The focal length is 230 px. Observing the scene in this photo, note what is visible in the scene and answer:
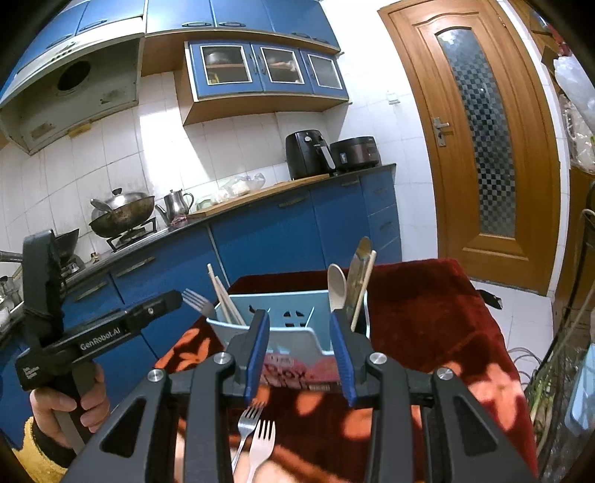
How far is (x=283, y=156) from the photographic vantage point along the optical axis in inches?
56.74

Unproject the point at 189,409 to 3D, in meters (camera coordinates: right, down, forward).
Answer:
(-0.032, 0.044, 0.050)

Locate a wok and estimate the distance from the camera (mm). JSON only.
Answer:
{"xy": [123, 215], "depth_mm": 639}

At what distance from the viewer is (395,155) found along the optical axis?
1.313 metres

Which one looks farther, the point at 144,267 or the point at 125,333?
the point at 144,267

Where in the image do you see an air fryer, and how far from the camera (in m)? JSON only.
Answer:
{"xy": [309, 154], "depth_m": 1.173}

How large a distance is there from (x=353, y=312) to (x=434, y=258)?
1.467m

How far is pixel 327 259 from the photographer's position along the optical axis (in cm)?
111.0

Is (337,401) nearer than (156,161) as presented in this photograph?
Yes

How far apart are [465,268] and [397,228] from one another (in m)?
0.570

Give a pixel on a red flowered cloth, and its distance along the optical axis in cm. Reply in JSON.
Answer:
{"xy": [428, 316], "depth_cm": 30.8}

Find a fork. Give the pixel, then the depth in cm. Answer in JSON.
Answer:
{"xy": [199, 301], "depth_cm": 27.4}

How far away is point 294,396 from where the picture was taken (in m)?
0.249

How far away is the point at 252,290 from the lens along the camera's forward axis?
1.829 feet

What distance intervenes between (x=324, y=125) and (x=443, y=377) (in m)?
1.907

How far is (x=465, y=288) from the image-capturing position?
32.4 cm

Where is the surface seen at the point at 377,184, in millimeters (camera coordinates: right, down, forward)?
(484, -453, 1290)

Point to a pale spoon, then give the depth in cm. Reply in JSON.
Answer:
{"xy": [337, 288], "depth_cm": 24.4}

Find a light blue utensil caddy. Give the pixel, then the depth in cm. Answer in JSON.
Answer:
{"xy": [294, 316], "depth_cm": 29.0}

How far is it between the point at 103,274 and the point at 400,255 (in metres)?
1.737

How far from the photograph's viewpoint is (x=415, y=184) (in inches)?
51.19

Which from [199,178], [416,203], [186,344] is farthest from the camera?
[416,203]

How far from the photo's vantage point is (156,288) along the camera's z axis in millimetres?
647
